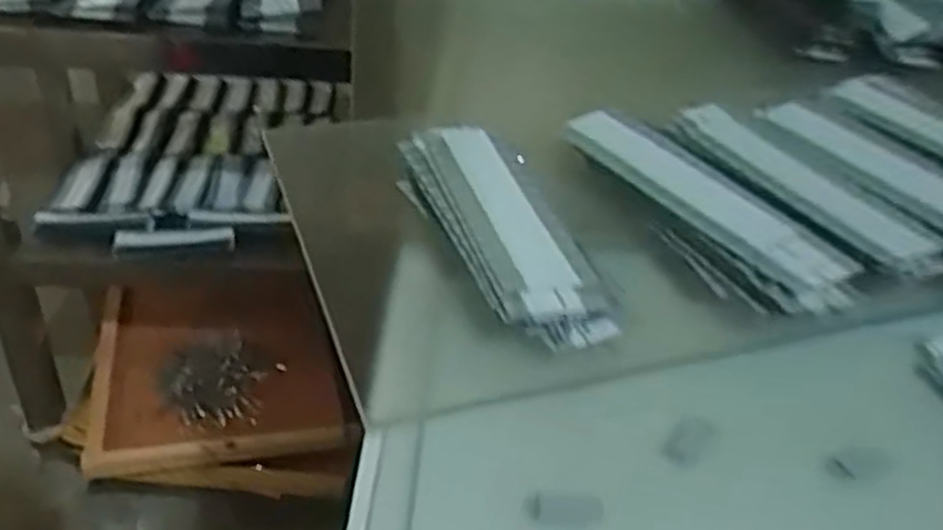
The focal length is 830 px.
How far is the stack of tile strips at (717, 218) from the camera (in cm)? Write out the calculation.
Edge pixels: (570, 120), (849, 306)
Actual size ~ 15.0 cm
Size in the image = sqrt((849 - 570)**2 + (306 - 120)**2) = 335 px
Distance from the camera = focal length * actual size / size in the image = 830 * 15.0 / 335 = 37.2 cm
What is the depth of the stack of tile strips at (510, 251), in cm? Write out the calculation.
Edge pixels: (427, 129), (592, 345)
Actual size ~ 11.4 cm
Size in the image = sqrt((592 - 427)**2 + (345 - 129)**2) = 272 px
Distance from the camera = focal length * actual size / size in the image = 830 * 11.4 / 272 = 34.8 cm
